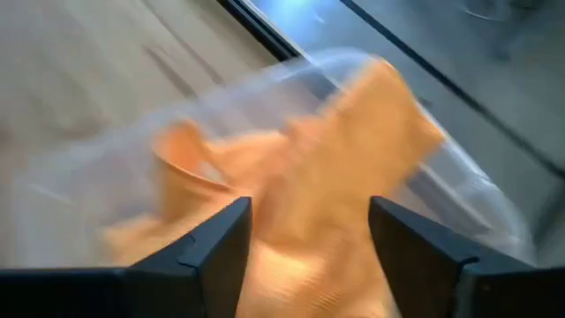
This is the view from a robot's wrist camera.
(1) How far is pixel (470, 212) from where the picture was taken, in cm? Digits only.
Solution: 33.2
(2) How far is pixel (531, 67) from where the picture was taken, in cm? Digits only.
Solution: 190.4
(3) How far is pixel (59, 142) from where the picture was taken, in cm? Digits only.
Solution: 30.6
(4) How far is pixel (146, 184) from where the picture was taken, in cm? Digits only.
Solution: 30.3
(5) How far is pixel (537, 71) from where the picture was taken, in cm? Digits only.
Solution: 189.5
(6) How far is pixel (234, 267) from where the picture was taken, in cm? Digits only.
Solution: 8.0
